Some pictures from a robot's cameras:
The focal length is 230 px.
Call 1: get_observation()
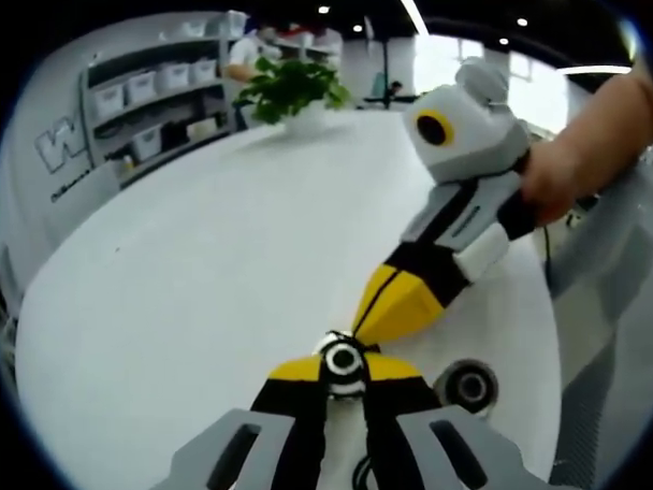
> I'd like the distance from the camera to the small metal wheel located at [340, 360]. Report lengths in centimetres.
Roughly 12.2 cm from the viewpoint.
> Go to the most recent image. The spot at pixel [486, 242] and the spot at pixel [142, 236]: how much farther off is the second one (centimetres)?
About 21.4 cm further away.
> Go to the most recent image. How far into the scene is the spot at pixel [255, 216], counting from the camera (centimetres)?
30.0 cm, roughly.
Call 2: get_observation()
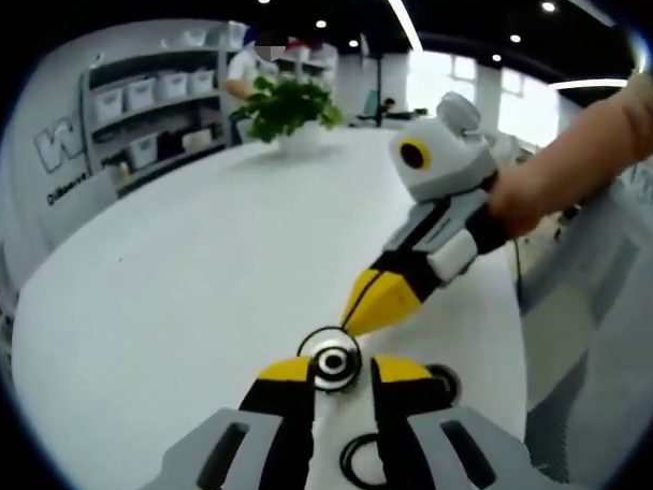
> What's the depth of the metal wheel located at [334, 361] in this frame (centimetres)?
14.8 cm from the camera.
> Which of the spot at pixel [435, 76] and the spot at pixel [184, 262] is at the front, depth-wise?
Closer: the spot at pixel [184, 262]
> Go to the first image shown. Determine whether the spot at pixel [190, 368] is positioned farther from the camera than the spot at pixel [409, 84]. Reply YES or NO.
NO.
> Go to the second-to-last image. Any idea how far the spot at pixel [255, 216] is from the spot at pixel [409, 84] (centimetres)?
Just about 528.5 cm.
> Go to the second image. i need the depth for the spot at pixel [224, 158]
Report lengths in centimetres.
Approximately 88.4 cm.
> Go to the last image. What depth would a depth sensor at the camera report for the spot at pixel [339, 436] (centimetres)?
Around 11.6 cm.
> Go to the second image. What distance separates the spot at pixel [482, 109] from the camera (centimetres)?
The camera is 344.3 cm from the spot at pixel [482, 109].
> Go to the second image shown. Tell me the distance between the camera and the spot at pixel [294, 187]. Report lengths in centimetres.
Its depth is about 49.5 cm.
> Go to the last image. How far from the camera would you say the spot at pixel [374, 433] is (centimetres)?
About 11.6 cm from the camera.
